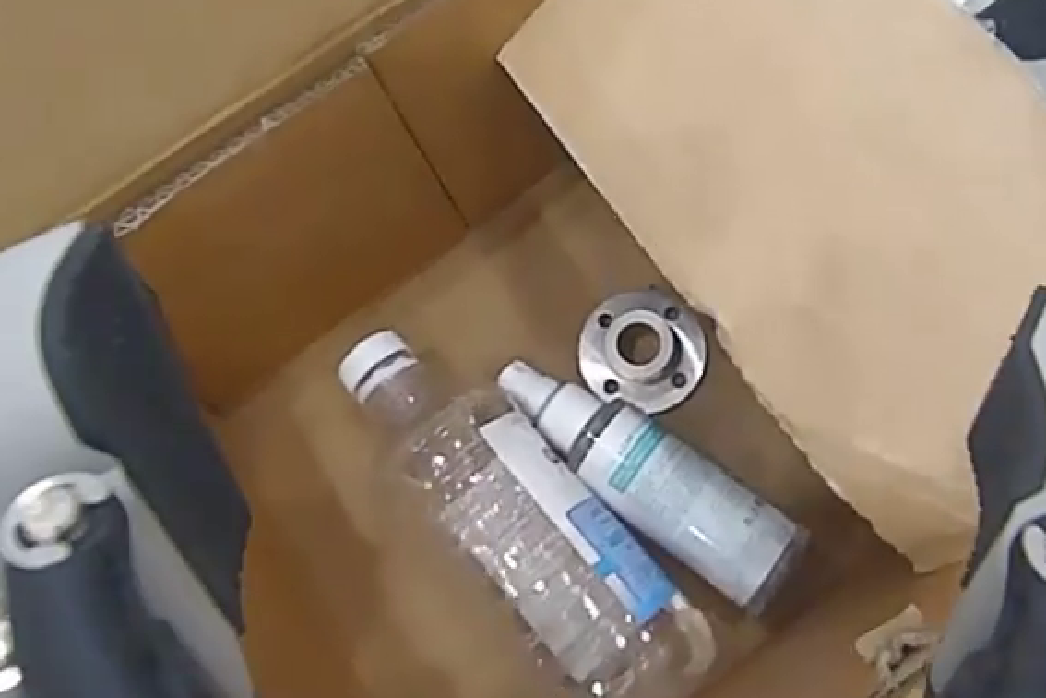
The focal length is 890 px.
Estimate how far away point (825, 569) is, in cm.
34.0
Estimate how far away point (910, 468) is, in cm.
25.6
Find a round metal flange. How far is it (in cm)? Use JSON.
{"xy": [644, 349], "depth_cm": 36.7}
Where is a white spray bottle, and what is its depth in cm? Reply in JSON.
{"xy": [661, 508], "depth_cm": 32.8}
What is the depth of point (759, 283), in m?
0.278
